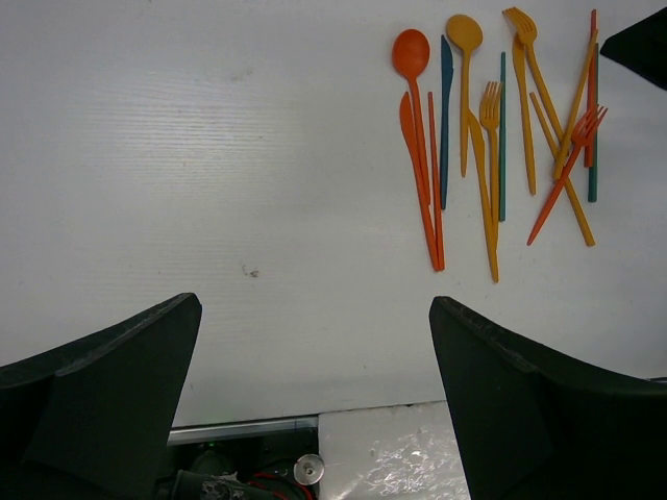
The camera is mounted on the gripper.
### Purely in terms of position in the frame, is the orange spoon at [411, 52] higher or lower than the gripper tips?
higher

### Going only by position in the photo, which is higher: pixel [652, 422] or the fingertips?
the fingertips

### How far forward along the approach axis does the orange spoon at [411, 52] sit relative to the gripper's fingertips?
0.335 m

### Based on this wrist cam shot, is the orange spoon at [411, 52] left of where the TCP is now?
nope

